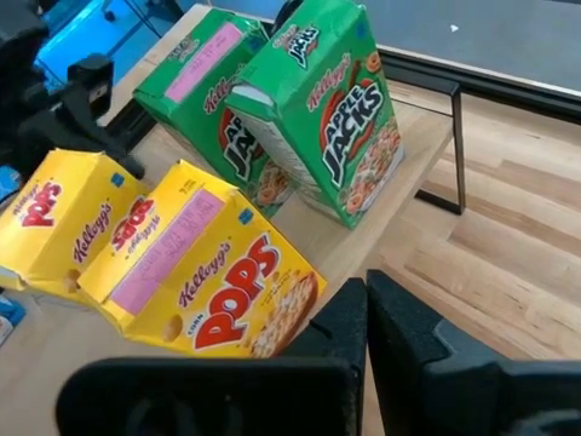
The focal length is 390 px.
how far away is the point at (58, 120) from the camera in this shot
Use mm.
Looks like 306mm.
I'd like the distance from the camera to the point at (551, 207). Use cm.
I'd estimate 36.5cm.
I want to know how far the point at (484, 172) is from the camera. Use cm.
Around 41.1cm.
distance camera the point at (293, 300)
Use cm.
It's about 23.4cm away.
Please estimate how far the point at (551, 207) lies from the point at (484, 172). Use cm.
Estimated: 7.6cm.
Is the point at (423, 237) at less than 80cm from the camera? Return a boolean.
true
